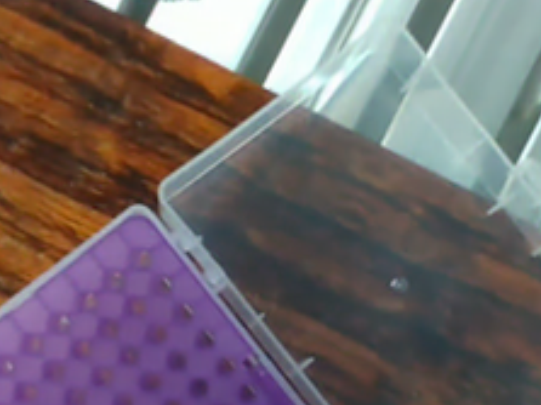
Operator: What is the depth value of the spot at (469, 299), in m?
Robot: 0.324
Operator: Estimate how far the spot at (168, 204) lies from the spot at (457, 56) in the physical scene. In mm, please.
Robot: 99
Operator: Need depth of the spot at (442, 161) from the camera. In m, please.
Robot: 0.328
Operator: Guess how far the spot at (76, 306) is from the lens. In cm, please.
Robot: 28.4
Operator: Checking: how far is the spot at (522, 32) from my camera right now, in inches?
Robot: 13.2
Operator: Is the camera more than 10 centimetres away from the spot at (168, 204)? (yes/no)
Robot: yes
